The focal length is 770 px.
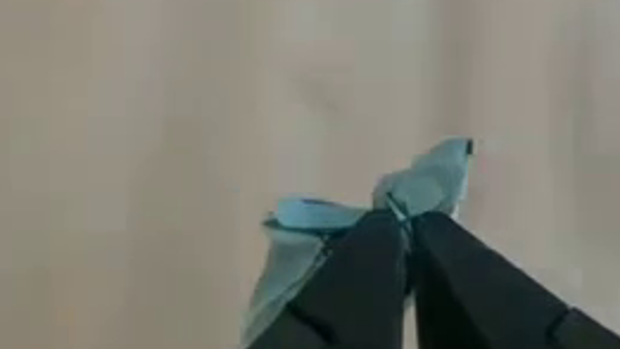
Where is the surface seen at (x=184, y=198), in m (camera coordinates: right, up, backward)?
(-0.029, -0.005, -0.184)

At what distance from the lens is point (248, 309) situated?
0.185m

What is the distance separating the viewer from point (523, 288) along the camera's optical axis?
0.262 feet

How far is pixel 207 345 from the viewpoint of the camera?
0.182 meters

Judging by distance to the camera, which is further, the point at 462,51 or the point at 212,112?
the point at 462,51

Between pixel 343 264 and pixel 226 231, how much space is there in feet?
0.335

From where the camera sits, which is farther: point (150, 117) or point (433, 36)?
point (433, 36)

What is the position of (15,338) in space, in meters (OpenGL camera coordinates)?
(-0.062, -0.034, -0.169)

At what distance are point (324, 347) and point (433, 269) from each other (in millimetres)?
24

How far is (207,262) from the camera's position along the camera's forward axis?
184mm

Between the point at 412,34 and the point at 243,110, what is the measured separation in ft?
0.174

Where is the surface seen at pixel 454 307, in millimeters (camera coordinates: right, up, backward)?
(15, -14, -80)

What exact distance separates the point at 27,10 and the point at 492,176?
12.6 cm

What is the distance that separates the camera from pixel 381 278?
3.28 inches

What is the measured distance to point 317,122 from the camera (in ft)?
0.647

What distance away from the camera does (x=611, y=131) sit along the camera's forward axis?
0.227 m

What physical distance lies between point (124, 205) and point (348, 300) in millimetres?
112

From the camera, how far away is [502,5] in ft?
0.723

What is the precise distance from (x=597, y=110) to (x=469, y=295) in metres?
0.166

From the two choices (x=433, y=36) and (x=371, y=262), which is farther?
(x=433, y=36)

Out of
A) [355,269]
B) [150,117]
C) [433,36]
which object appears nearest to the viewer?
[355,269]

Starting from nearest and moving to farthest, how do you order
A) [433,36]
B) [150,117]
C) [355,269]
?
1. [355,269]
2. [150,117]
3. [433,36]

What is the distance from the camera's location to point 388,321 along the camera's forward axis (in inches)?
2.90
